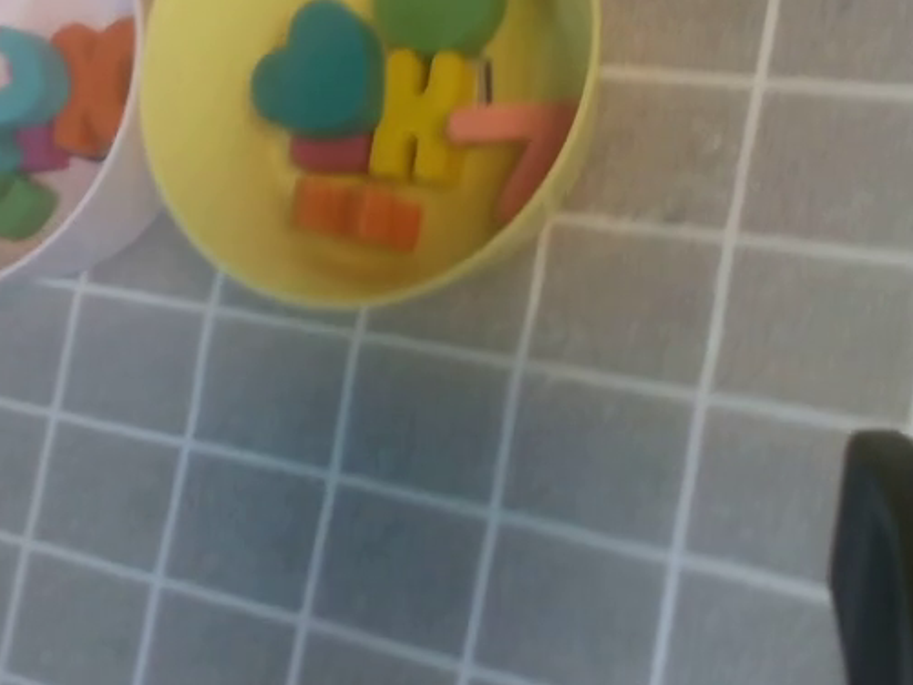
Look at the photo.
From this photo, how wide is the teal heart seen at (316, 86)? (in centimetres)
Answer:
3.5 centimetres
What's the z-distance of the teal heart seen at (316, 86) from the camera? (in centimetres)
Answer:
28.9 centimetres
